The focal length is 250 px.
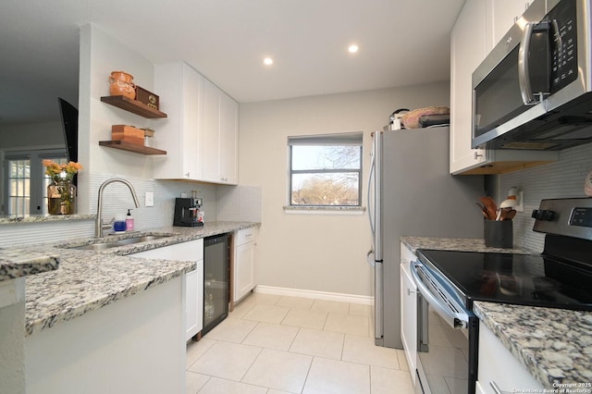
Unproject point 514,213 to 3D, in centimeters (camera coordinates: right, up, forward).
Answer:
(130, -10, 152)

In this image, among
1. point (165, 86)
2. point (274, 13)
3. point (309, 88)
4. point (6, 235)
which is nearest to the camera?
point (6, 235)

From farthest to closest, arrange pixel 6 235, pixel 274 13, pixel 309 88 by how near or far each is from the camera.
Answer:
pixel 309 88, pixel 274 13, pixel 6 235

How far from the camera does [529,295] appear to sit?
0.79m

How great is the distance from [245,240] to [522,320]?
257cm

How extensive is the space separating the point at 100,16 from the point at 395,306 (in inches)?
120

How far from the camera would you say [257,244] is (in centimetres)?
326

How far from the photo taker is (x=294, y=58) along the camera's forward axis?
2.32m

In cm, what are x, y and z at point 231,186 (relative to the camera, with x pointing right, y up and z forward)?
(-86, 14, 340)

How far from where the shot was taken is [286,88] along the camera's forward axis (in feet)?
9.59

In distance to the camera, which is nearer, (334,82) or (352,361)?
(352,361)

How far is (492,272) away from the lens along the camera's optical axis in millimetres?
1046

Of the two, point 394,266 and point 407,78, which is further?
point 407,78

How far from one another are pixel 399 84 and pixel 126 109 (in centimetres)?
269

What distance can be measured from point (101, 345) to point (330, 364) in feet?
5.20

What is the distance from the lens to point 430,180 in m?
1.97

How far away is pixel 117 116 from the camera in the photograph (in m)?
2.10

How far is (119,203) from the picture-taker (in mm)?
2098

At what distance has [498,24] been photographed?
4.02ft

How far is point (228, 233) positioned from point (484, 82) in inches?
91.3

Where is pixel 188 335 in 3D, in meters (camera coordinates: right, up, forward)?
(-0.83, -1.07, 1.96)

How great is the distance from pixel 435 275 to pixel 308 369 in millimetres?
1200
